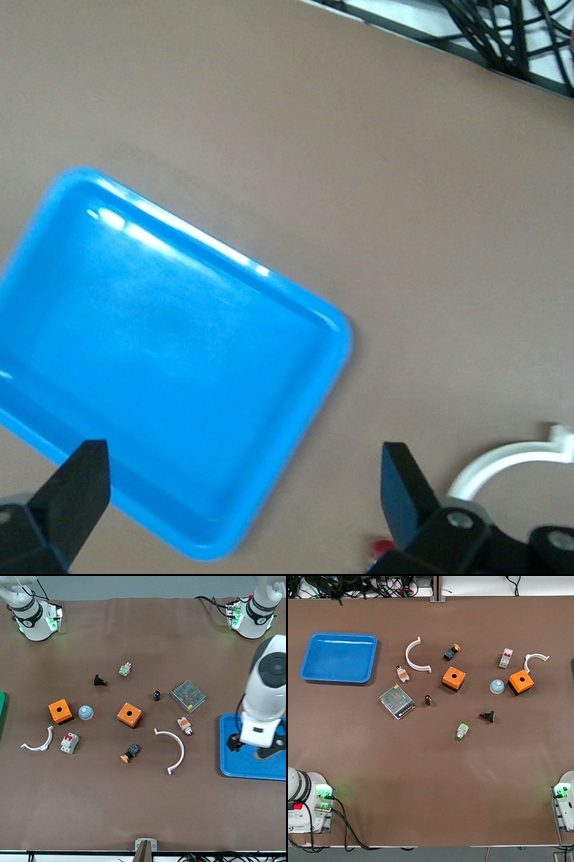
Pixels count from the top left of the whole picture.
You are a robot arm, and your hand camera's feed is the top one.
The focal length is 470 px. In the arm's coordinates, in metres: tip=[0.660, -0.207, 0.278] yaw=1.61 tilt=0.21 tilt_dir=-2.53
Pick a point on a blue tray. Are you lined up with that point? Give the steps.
Blue tray: at (68, 313)
Going straight down, the gripper lands at: (298, 383)
Error right in the picture ~ -0.236 m
Error up in the picture ~ 0.073 m
Picture right, in the arm's axes = (cos(yaw), sin(yaw)) = (cos(1.61), sin(1.61)) = (-0.039, 0.999)
Picture up, in the arm's axes = (-sin(yaw), cos(yaw)) = (-0.999, -0.039)
Move = error right * picture right + error up * picture up = -0.236 * (-0.039, 0.999) + 0.073 * (-0.999, -0.039) = (-0.064, -0.239) m
Goal = tip + move = (0.660, -0.207) + (-0.064, -0.239) = (0.596, -0.446) m
Distance to move = sqrt((-0.064)**2 + (-0.239)**2) = 0.247 m
Lined up (within 0.02 m)? 0.247 >= 0.02, so no
